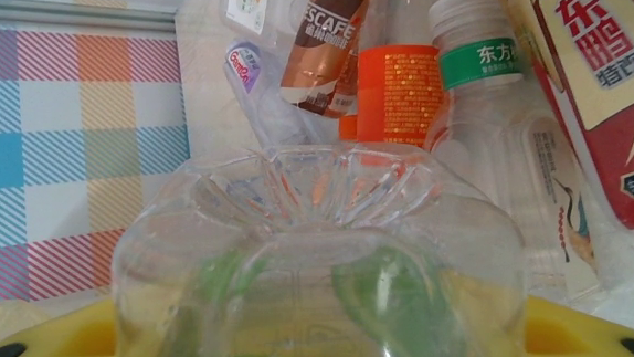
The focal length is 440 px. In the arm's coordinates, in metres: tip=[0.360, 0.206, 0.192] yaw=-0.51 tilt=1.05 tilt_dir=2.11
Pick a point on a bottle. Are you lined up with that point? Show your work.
Bottle: pixel (328, 32)
Going straight down, the gripper lands at: (582, 224)
Offset right in the image ≈ -0.173 m
Offset up in the image ≈ 0.100 m
Image right, in the arm's axes = (cos(yaw), sin(yaw)) = (cos(-0.51), sin(-0.51)) = (0.873, -0.488)
Image up, in the arm's axes = (-sin(yaw), cos(yaw)) = (0.488, 0.873)
Move = offset right × image right + offset up × image up = -0.173 × (0.873, -0.488) + 0.100 × (0.488, 0.873) = (-0.102, 0.172) m
Target = tip + move = (0.360, 0.206) + (-0.102, 0.172) = (0.258, 0.378) m
Length of the move = √((-0.102)² + 0.172²) = 0.200 m
Lined up (within 0.02 m)? 0.200 ≥ 0.02, so no
